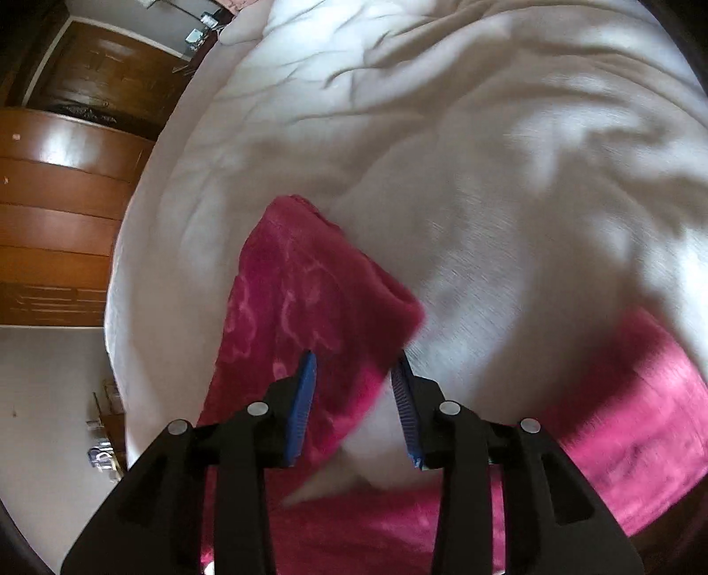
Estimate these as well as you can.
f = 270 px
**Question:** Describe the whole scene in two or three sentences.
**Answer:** A dark pink cloth lies crumpled on a wrinkled white cover, apparently on a bed. A black two-finger gripper with blue inner pads reaches in from the bottom edge. Brown wooden furniture and a pale floor or wall appear at the left side of the tilted view.

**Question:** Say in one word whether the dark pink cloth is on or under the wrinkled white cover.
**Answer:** On

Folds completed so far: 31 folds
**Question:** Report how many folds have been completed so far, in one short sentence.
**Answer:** 31 folds have been completed so far.

**Question:** depth of pixel <466, 100>
A rough figure will do.
**Answer:** 14 cm

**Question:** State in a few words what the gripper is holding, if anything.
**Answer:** Nothing firmly; open fingers around pink cloth

**Question:** Need the farther of the white cover located at <487, 155> and pixel <364, 427> from the camera.
**Answer:** pixel <364, 427>

